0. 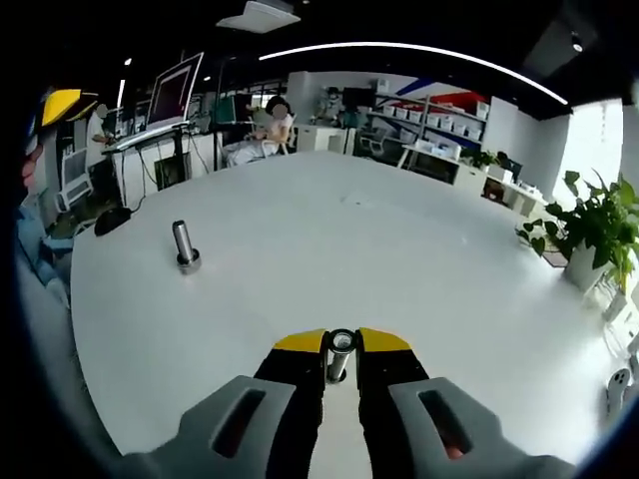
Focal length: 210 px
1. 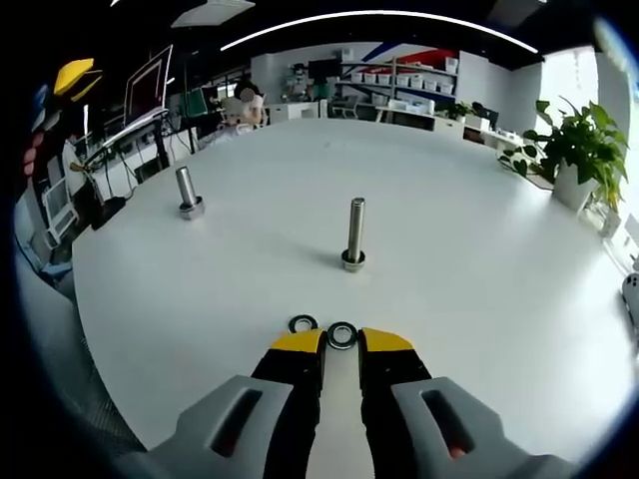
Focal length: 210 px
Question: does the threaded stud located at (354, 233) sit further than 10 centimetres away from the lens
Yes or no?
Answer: yes

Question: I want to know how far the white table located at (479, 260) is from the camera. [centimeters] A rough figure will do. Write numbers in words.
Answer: eighteen centimetres

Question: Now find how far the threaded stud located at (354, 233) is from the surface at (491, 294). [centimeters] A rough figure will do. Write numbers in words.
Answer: thirteen centimetres

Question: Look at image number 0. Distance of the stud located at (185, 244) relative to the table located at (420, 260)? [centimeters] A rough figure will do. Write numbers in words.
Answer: thirty-four centimetres

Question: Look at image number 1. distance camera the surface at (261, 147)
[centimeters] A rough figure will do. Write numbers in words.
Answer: fifty-two centimetres

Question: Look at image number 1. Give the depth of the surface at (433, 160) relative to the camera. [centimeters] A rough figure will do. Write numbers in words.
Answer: forty-four centimetres

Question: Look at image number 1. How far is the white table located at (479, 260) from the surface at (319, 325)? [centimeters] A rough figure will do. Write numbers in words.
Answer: seventeen centimetres

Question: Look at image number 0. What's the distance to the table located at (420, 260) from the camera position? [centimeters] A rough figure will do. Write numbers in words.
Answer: thirty-two centimetres

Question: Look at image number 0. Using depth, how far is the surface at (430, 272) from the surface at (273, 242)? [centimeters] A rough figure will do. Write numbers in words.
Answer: twenty-four centimetres

